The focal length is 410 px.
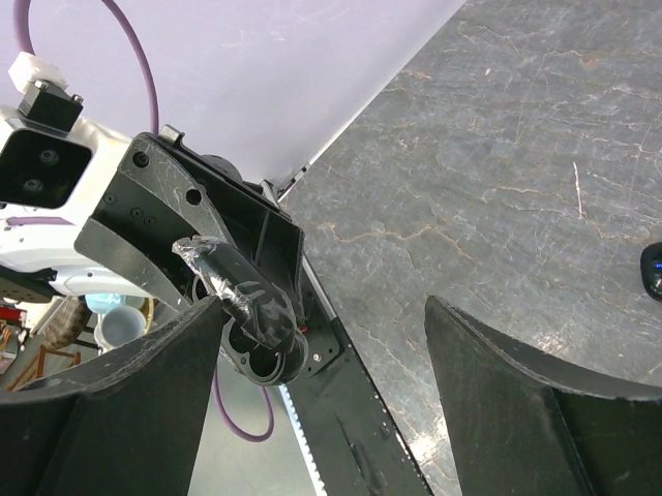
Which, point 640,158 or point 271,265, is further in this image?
point 640,158

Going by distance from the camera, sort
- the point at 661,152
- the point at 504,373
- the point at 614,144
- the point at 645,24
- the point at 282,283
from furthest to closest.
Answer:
the point at 645,24, the point at 614,144, the point at 661,152, the point at 282,283, the point at 504,373

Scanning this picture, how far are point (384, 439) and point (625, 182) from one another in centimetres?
36.6

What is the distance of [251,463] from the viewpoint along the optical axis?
54.8 centimetres

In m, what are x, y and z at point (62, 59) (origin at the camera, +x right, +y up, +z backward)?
(-0.366, 0.261, -0.550)

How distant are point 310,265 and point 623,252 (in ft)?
1.303

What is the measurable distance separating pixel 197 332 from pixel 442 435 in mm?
373

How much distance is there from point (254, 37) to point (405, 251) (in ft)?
1.343

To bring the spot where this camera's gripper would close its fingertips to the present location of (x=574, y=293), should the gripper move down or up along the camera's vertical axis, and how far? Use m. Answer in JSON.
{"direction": "down", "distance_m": 0.023}

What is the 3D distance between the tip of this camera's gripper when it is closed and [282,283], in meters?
0.049

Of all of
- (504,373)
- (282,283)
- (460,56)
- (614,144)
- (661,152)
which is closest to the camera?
(504,373)

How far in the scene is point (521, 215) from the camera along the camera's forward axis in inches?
17.71

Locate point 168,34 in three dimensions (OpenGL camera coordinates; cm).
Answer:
(-23.3, 31.0, -57.9)

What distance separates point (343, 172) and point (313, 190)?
6.4 cm

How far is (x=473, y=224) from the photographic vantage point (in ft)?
1.584

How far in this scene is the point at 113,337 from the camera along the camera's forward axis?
78.5 cm

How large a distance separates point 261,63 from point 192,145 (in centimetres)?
18.1

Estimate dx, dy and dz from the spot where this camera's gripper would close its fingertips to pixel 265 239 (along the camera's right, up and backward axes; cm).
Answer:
(-3.2, 2.6, -6.9)

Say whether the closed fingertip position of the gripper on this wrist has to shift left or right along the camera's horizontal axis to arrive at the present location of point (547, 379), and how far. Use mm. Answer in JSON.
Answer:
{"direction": "right", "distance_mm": 42}

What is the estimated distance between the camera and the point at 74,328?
4.944ft

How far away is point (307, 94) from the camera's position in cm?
72.2

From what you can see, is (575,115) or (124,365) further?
(575,115)

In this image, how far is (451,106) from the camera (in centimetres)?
57.4

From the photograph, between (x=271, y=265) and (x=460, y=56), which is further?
(x=460, y=56)

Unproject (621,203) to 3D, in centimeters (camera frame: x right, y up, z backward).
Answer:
(28.6, 4.5, -39.2)

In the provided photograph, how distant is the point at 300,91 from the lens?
2.340ft

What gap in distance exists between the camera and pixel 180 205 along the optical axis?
198 millimetres
